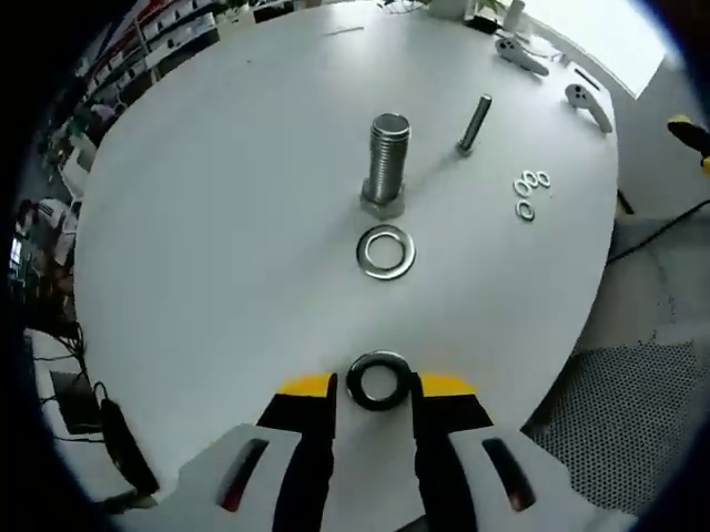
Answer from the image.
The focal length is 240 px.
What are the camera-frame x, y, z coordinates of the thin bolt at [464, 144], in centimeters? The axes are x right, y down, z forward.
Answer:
[7.8, -10.6, 16.6]
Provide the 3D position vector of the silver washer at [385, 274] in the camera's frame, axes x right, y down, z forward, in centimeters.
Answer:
[0.8, 0.2, 14.2]
